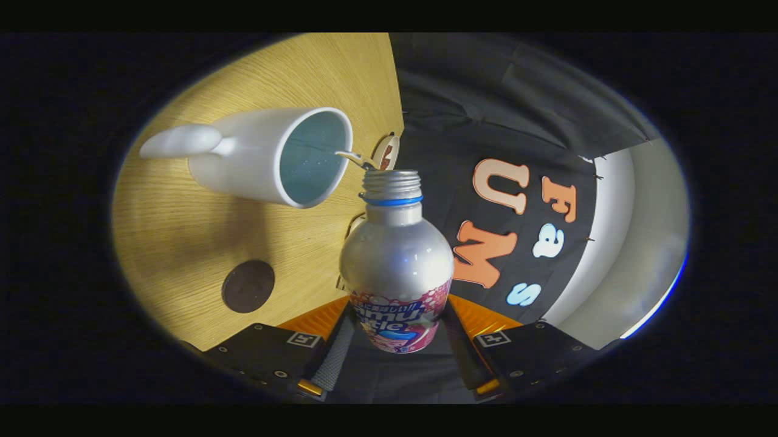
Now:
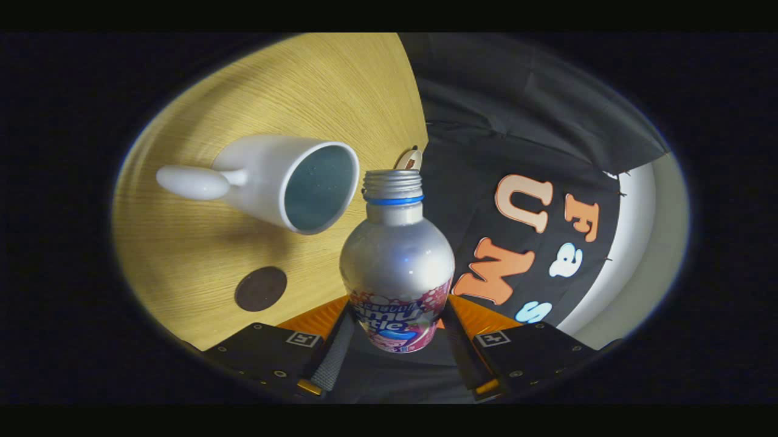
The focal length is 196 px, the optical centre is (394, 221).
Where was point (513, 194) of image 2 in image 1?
[490, 177]
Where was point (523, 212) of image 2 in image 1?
[501, 194]
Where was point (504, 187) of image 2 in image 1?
[481, 171]
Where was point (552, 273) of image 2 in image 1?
[536, 254]
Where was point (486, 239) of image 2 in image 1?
[467, 222]
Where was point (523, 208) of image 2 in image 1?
[501, 191]
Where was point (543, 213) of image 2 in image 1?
[521, 195]
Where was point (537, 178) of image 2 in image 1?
[512, 162]
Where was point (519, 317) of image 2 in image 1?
[511, 300]
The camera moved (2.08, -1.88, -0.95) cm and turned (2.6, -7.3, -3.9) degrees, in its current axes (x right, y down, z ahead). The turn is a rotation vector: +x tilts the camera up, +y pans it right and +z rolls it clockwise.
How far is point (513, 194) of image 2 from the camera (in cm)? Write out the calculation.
In image 1: (490, 177)
Lens distortion: too large to triangulate
Estimated depth ≈ 74.7 cm
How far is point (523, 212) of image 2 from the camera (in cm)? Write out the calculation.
In image 1: (501, 194)
Lens distortion: too large to triangulate
Estimated depth ≈ 72.6 cm
